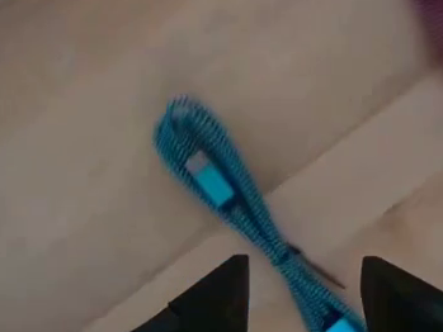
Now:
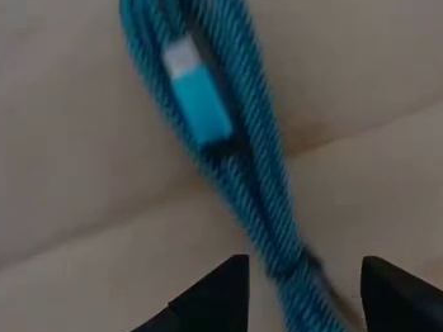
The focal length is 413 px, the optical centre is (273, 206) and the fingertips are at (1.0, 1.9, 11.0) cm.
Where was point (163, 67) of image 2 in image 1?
[187, 171]
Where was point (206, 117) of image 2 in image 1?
[218, 191]
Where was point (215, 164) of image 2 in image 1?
[228, 213]
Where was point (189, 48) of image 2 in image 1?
[200, 157]
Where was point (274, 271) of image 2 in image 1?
[275, 262]
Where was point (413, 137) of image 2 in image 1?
[332, 162]
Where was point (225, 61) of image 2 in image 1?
[219, 158]
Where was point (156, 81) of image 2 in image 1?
[185, 178]
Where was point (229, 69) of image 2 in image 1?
[222, 161]
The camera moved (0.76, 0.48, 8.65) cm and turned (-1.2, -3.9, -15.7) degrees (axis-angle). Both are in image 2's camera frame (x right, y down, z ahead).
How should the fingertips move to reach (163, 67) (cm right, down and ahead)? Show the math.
Match in image 1: (187, 171)
Lens distortion: small
With the camera's turn undone = (187, 171) rotated by (1.2, 3.9, 15.7) degrees = (229, 145)
Parallax in y = 145 - 67 = 78 px
Pixels from centre = 145 - 206 = -61 px
Depth = (focal length * move down - pixels from centre * move ahead) / parallax = (413 * 0.48 - (-61) * 8.65) / 78 = (198.24 - (-527.65)) / 78 = 725.89 / 78 = 9.3 cm
Right of the camera = (x - centre x) * depth / focal length = (163 - 273) * 9.3 / 413 = -2.5 cm
Down from the camera = (y - centre y) * depth / focal length = (67 - 206) * 9.3 / 413 = -3.1 cm
From the fingertips = (right, down, depth) - fingertips = (-2.5, -3.1, 9.3) - (1.0, 1.9, 11.0) = (-3.5, -5.0, -1.7) cm
Would the fingertips close on that exact spot? no
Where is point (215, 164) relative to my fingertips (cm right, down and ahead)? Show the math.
Match in image 1: (228, 213)
Lens distortion: small
With the camera's turn undone = (228, 213) rotated by (1.2, 3.9, 15.7) degrees = (257, 196)
Parallax in x = 257 - 215 = 42 px
Pixels from centre = 257 - 273 = -16 px
Depth = (focal length * move right - pixels from centre * move ahead) / parallax = (413 * 0.76 - (-16) * 8.65) / 42 = (313.88 - (-138.4)) / 42 = 452.28 / 42 = 10.8 cm
Right of the camera = (x - centre x) * depth / focal length = (215 - 273) * 10.8 / 413 = -1.5 cm
Down from the camera = (y - centre y) * depth / focal length = (164 - 206) * 10.8 / 413 = -1.1 cm
From the fingertips = (right, down, depth) - fingertips = (-1.5, -1.1, 10.8) - (1.0, 1.9, 11.0) = (-2.5, -3.0, -0.2) cm
Would the fingertips close on that exact spot? no
